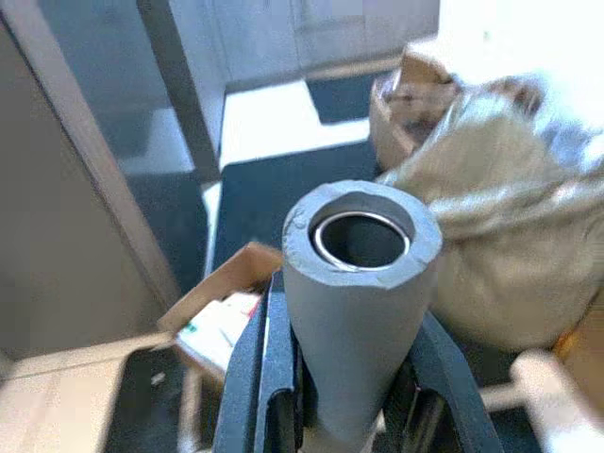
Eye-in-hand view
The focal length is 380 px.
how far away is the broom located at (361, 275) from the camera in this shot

5.6 cm

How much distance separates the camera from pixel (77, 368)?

101.3 cm

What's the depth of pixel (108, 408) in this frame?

91.2 cm

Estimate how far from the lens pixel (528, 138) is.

77.3 cm

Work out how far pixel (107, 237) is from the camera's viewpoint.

83.4 cm

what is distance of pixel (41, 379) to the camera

100.3 cm

